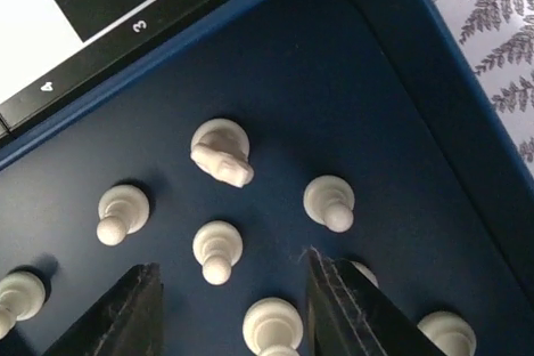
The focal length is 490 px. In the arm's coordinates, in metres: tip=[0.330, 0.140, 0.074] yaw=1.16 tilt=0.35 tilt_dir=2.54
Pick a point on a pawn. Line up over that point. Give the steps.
Pawn: pixel (214, 249)
Spot straight below the gripper: (234, 201)
Offset right in the picture ~ -0.006 m
Offset up in the picture ~ -0.013 m
Picture right, in the arm's axes = (cos(yaw), sin(yaw)) = (cos(1.16), sin(1.16)) = (0.399, 0.917)
Picture up, in the arm's axes = (-sin(yaw), cos(yaw)) = (-0.917, 0.399)
Move = offset right * picture right + offset up * picture up = -0.006 * (0.399, 0.917) + (-0.013) * (-0.917, 0.399) = (0.010, -0.011) m
Target = tip + move = (0.330, 0.140) + (0.010, -0.011) = (0.340, 0.129) m
Distance to move = sqrt(0.010**2 + (-0.011)**2) = 0.015 m
Lined up before the move (within 0.02 m)? 0.015 < 0.02, so yes
